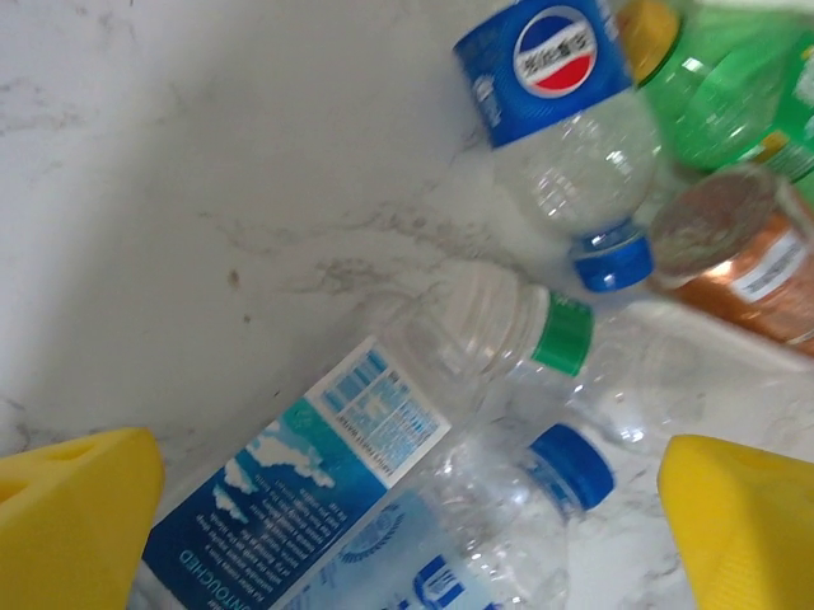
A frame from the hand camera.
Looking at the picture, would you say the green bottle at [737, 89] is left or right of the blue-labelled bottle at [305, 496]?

right

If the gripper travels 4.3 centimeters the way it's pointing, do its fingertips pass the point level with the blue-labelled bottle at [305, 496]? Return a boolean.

True

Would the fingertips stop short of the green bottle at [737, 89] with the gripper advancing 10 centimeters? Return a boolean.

True

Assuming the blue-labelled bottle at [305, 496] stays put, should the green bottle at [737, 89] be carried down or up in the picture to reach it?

down

